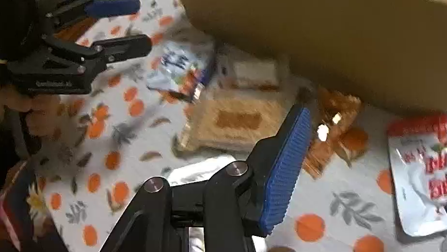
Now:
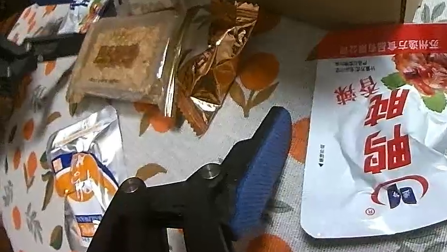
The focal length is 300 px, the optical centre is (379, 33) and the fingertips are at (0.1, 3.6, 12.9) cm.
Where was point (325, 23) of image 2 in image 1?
[394, 108]
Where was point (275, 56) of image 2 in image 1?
[364, 130]
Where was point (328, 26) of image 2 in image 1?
[397, 112]
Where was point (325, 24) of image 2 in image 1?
[394, 109]
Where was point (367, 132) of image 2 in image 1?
[428, 177]
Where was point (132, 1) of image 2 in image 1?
[239, 75]
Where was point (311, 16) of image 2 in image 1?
[384, 103]
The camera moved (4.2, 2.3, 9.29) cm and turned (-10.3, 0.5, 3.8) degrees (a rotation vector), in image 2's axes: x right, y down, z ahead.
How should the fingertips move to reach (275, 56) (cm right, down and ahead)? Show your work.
Match in image 1: (364, 130)
Lens distortion: small
With the camera's turn undone = (364, 130) rotated by (10.3, -0.5, -3.8) degrees = (366, 74)
Disparity in x = 366 - 275 = 91 px
Pixels from centre = 366 - 379 = -13 px
Depth = (focal length * move right - pixels from centre * move ahead) / disparity = (300 * 4.2 - (-13) * 9.29) / 91 = (1260 - (-120.77)) / 91 = 1380.77 / 91 = 15.2 cm
Right of the camera: about -5.5 cm
Down from the camera: about 1.2 cm
Offset = (right, down, depth) - fingertips = (-5.5, 1.2, 15.2) - (0.1, 3.6, 12.9) = (-5.6, -2.4, 2.3) cm
If I closed now, would that point be between the fingertips? no
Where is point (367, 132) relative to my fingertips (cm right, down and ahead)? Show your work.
Match in image 1: (428, 177)
Lens distortion: too large to triangulate
Depth by eye: about 10.8 cm
Right of the camera = (x - centre x) * depth / focal length = (367 - 379) * 10.8 / 300 = -0.4 cm
Down from the camera = (y - centre y) * depth / focal length = (132 - 33) * 10.8 / 300 = 3.6 cm
Offset = (right, down, depth) - fingertips = (-0.4, 3.6, 10.8) - (0.1, 3.6, 12.9) = (-0.5, 0.0, -2.1) cm
If I closed now, would that point be between the fingertips? yes
